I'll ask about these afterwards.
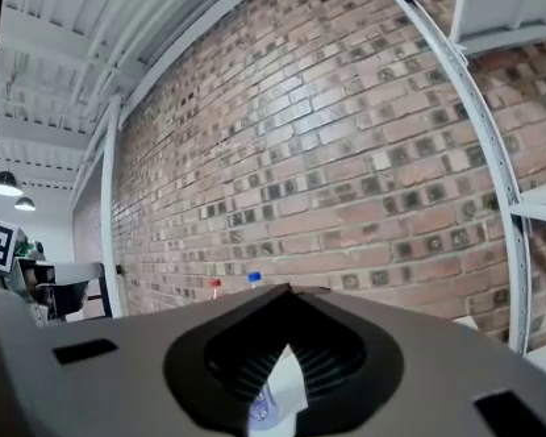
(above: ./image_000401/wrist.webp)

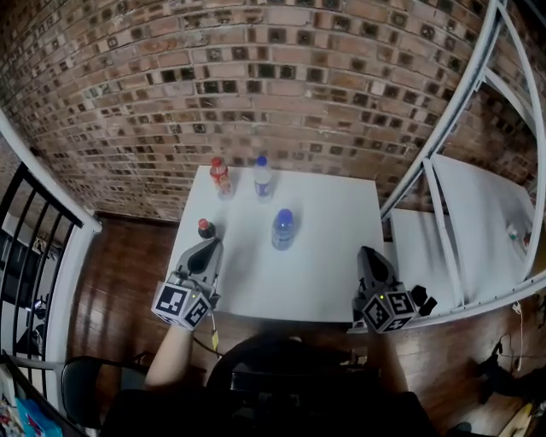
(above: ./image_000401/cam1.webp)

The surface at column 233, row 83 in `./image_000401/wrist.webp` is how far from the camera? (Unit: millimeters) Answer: ~776 millimetres
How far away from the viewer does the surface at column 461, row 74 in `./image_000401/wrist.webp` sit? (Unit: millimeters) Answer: ~283 millimetres
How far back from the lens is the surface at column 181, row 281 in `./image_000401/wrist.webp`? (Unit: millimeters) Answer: ~1017 millimetres
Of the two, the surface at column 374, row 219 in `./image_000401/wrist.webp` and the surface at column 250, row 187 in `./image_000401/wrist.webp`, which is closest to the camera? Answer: The surface at column 374, row 219 in `./image_000401/wrist.webp`
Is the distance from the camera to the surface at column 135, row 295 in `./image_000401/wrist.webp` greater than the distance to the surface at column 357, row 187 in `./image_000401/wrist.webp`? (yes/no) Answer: Yes
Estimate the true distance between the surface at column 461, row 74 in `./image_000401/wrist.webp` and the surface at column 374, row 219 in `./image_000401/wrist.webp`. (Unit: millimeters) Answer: ~440 millimetres
